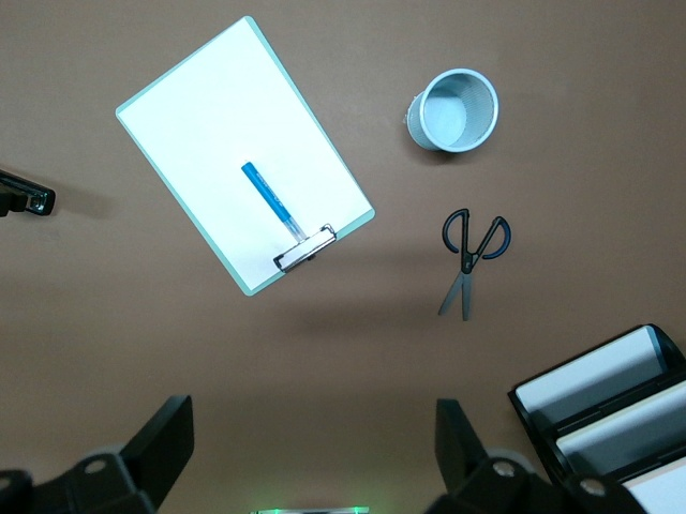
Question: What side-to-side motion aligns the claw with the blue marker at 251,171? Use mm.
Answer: 112 mm to the left, roughly.

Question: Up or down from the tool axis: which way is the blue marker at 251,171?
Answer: You'd move up.

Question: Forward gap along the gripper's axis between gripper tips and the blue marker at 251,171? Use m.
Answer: About 0.411 m.

